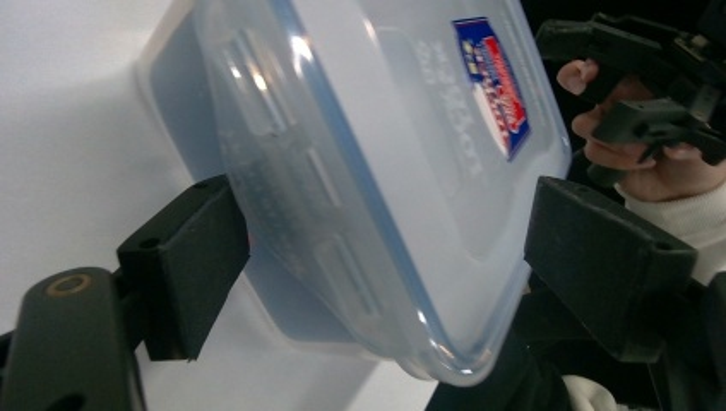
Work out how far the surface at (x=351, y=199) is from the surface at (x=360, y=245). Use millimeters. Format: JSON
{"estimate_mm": 11}
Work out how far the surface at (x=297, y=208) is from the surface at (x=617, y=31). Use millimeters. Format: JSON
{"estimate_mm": 269}
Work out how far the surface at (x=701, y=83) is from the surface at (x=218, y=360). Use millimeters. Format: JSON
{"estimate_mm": 288}
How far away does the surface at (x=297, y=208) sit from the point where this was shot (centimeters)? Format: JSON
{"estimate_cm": 8.1}
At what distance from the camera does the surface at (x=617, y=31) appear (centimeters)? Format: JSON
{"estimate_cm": 24.3}
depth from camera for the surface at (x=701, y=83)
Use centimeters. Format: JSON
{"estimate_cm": 21.6}
